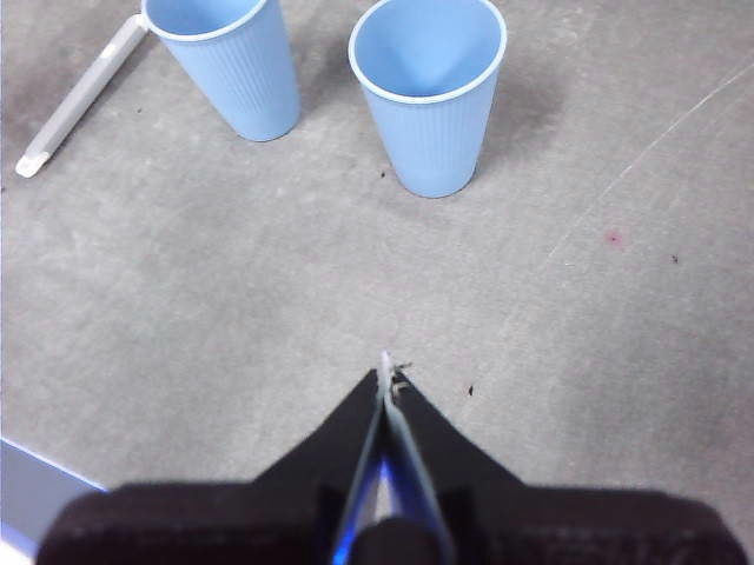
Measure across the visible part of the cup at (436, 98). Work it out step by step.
Physical span ≈ 6.6 cm
Endpoints: (366, 98), (491, 98)
Span in pixels = 491 − 366 = 125 px
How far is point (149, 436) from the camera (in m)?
0.323
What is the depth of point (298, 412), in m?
0.317
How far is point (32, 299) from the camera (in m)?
0.375
